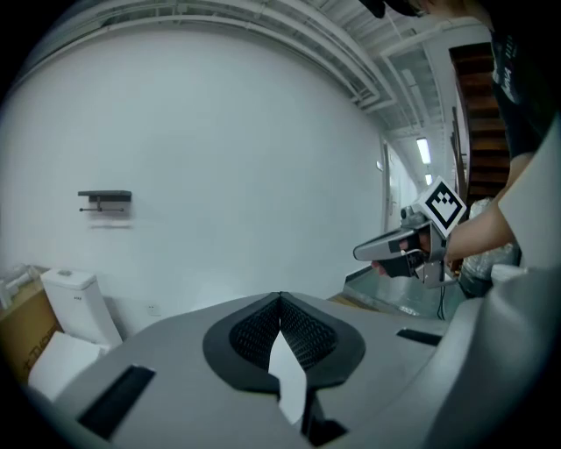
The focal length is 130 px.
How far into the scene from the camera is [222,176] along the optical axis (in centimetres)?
65.2

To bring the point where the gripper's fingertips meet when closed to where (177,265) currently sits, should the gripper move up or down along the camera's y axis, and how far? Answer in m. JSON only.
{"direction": "down", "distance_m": 0.153}

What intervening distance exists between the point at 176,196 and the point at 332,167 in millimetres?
1146

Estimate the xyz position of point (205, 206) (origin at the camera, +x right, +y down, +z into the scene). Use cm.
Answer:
(-38.0, -9.7, 62.7)

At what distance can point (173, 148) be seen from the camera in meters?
0.510

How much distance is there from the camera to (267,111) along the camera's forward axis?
28.58 inches

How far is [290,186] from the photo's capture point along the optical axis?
0.860 m

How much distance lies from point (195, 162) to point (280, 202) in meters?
0.536

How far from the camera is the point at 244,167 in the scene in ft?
2.316

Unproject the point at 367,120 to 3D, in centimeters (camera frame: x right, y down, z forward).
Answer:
(125.8, -150.3, 139.5)

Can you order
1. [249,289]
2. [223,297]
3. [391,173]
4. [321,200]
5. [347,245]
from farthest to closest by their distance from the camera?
[391,173] > [347,245] > [321,200] > [249,289] > [223,297]

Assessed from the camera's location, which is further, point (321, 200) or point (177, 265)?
point (321, 200)

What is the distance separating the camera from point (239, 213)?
0.718 m

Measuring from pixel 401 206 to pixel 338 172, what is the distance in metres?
2.210

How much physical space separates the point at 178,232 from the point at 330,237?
3.532 feet

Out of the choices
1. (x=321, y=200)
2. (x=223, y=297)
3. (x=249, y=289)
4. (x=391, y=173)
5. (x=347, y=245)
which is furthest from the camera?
(x=391, y=173)

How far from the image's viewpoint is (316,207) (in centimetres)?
99.0

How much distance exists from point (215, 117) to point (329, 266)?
4.526 feet

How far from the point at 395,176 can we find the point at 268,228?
8.457 feet

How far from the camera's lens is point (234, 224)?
27.89 inches

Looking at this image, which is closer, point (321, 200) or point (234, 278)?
point (234, 278)

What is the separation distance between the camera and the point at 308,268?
1006 mm

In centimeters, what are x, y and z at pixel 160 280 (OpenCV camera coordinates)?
(-62.2, 28.7, 52.8)

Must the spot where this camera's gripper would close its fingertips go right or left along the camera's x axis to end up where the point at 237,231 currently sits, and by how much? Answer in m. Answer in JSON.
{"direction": "left", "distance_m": 0.241}

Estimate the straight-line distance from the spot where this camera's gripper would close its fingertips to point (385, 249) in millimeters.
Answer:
156

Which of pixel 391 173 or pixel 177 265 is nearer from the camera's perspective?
pixel 177 265

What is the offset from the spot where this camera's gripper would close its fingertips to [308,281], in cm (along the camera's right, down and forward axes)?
(22.2, 39.8, 90.8)
